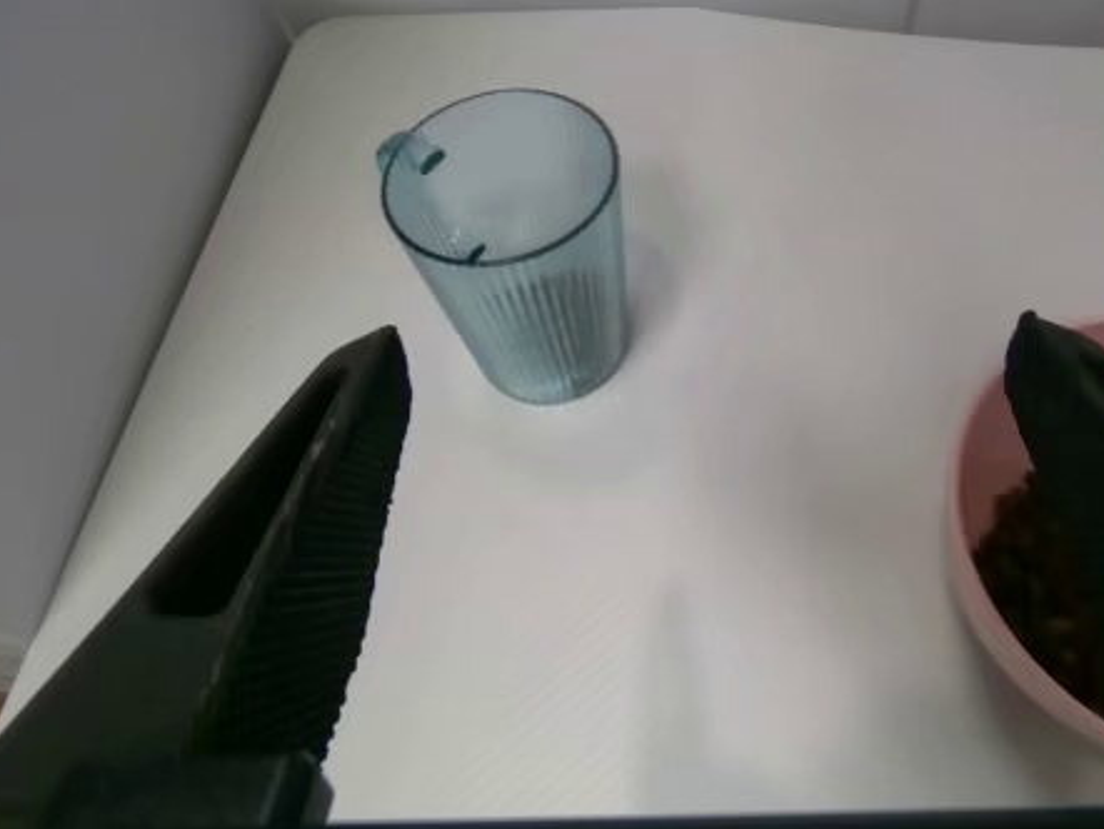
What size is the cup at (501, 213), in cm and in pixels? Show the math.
Real size ~ 12.2 cm
Edges: (494, 93), (512, 395)
Apparent size = sqrt((512 - 494)**2 + (395 - 93)**2) = 303 px
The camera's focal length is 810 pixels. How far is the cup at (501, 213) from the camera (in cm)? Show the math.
Depth = focal length * real size / apparent size = 810 * 12.2 / 303 = 32.6 cm
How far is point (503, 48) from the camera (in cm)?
48.0
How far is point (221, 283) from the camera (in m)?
0.403
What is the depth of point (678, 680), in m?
0.294
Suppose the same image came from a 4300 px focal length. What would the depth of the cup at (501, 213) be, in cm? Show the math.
Depth = focal length * real size / apparent size = 4300 * 12.2 / 303 = 173.1 cm
